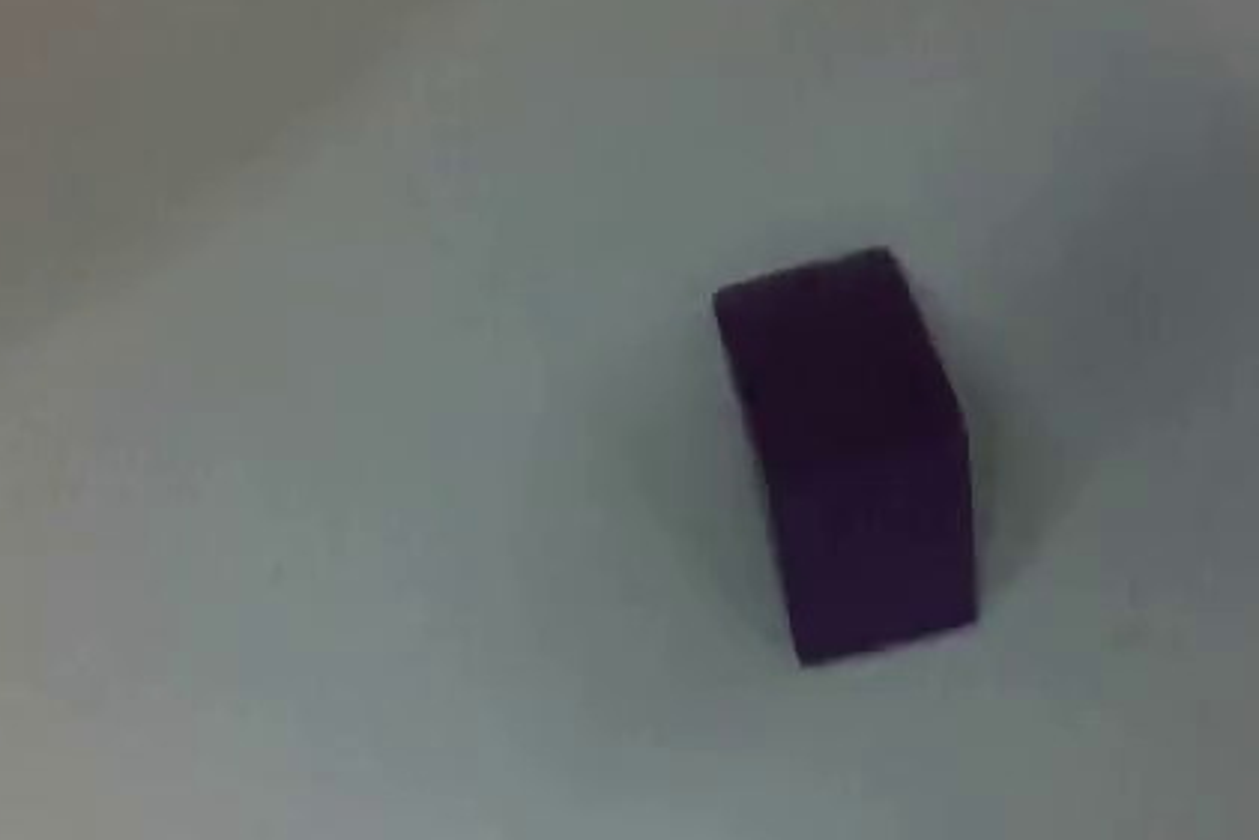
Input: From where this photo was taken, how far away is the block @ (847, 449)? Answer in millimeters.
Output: It's 250 mm away.
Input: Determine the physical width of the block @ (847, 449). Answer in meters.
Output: Best guess: 0.028 m.
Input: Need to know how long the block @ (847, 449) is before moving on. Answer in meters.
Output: Estimated 0.061 m.
